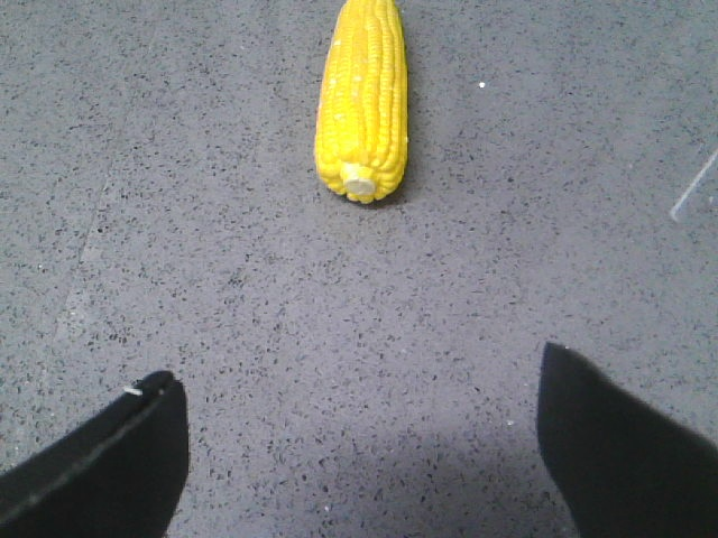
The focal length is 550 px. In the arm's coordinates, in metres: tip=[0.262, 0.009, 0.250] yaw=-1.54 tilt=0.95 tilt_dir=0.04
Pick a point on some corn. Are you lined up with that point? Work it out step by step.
Corn: pixel (362, 142)
Spot straight below the gripper: (373, 519)
Offset right in the image ≈ -0.001 m
Offset up in the image ≈ 0.168 m
Image right, in the arm's axes = (cos(yaw), sin(yaw)) = (cos(-1.54), sin(-1.54)) = (0.031, -1.000)
Image up, in the arm's axes = (-sin(yaw), cos(yaw)) = (1.000, 0.031)
Move = offset right * image right + offset up * image up = -0.001 * (0.031, -1.000) + 0.168 * (1.000, 0.031) = (0.168, 0.006) m
Target = tip + move = (0.262, 0.009) + (0.168, 0.006) = (0.430, 0.015) m
Length of the move = sqrt(0.168^2 + 0.006^2) = 0.168 m
Lined up (within 0.02 m)? 0.168 >= 0.02, so no
